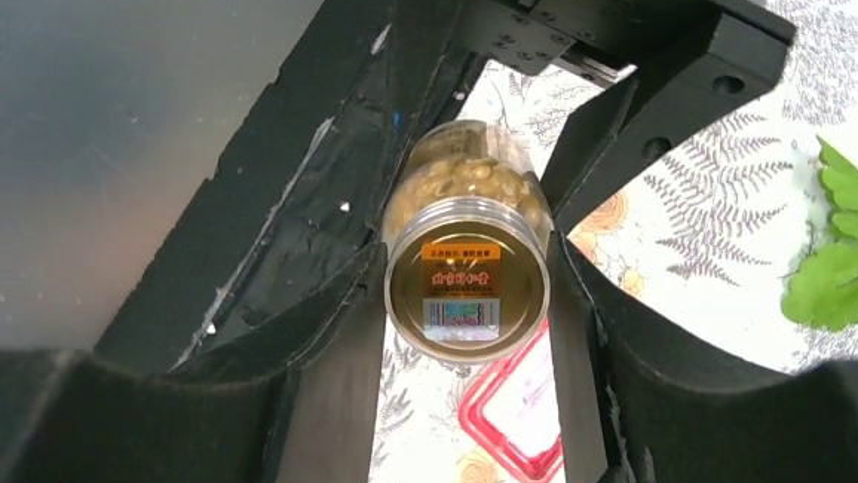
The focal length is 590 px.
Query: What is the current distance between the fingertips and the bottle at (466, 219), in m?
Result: 0.018
